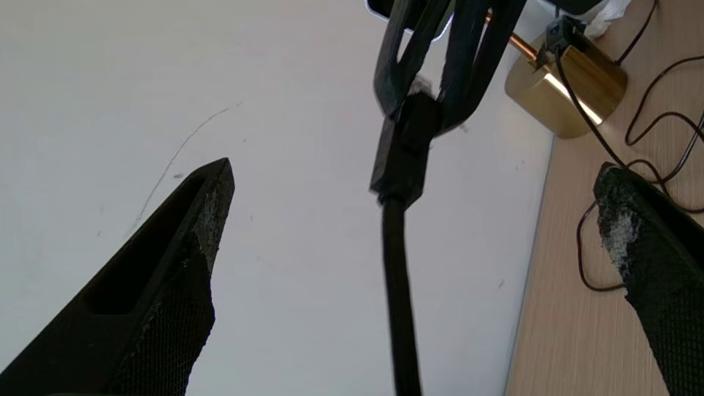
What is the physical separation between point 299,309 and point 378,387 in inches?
3.81

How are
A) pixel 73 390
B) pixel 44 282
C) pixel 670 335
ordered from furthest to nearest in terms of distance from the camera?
1. pixel 44 282
2. pixel 670 335
3. pixel 73 390

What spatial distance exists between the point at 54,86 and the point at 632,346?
510mm

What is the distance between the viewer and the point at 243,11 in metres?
0.505

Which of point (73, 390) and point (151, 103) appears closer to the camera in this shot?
point (73, 390)

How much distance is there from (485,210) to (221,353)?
32.6 centimetres

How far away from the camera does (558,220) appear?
1.780ft

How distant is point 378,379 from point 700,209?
1.012 ft

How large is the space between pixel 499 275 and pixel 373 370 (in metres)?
0.188

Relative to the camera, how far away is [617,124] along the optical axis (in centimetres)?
54.9

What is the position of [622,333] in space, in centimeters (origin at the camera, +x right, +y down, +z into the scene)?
(22.6, 11.4, 38.6)

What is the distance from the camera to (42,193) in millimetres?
362

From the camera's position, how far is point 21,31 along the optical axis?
399mm

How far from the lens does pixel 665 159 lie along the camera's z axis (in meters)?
0.450

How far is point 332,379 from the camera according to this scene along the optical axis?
15.69 inches

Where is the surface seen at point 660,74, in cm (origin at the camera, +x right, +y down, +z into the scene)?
(35.4, -14.1, 52.5)

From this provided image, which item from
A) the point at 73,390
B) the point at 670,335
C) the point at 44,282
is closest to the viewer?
the point at 73,390

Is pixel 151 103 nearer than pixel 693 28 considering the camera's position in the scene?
Yes

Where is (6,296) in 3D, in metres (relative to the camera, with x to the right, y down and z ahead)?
(-0.230, 0.066, 0.329)

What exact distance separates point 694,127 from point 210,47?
466mm

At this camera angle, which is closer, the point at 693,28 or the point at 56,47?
the point at 56,47

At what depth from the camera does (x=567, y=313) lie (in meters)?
0.452

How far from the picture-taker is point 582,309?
1.435 ft
